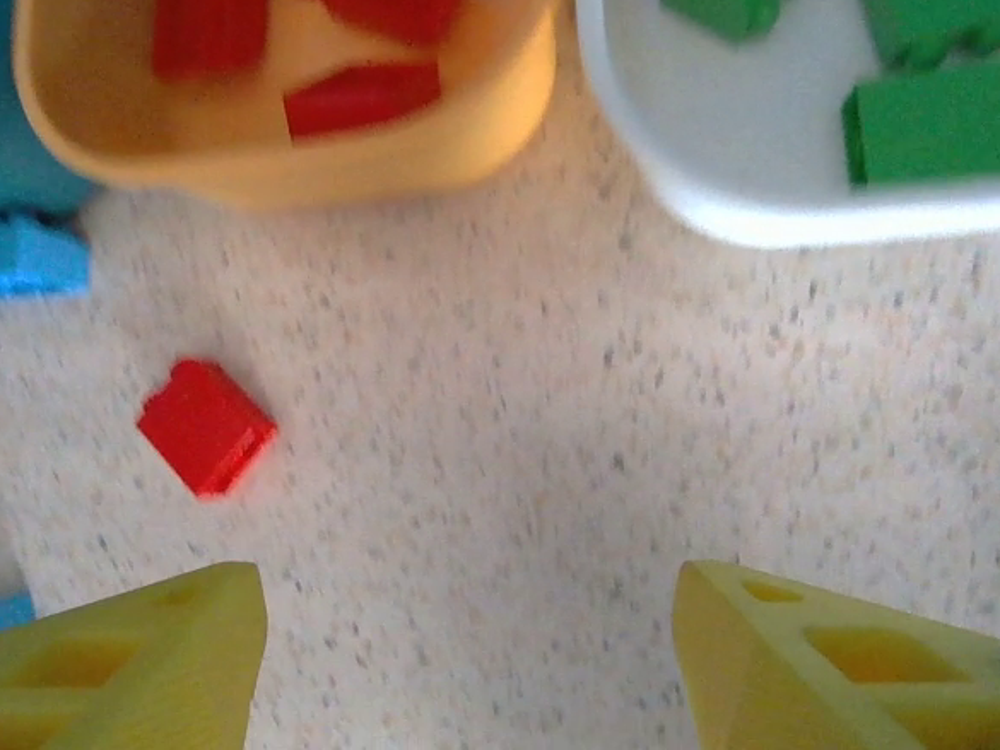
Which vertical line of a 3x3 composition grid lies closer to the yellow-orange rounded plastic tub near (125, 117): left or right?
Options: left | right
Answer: left
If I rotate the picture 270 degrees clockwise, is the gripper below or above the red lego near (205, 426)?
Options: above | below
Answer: above
